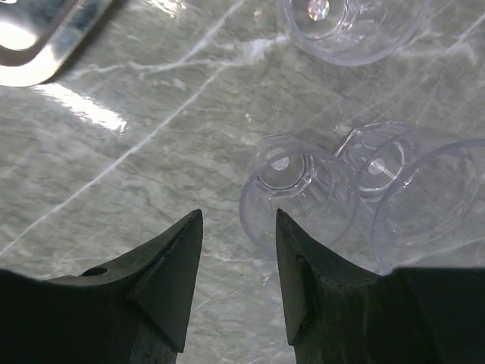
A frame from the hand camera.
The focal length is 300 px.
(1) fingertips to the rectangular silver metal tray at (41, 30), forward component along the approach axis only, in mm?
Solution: Looks like 102 millimeters.
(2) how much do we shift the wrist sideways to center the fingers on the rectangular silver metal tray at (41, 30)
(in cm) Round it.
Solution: My estimate is 12 centimeters to the left.
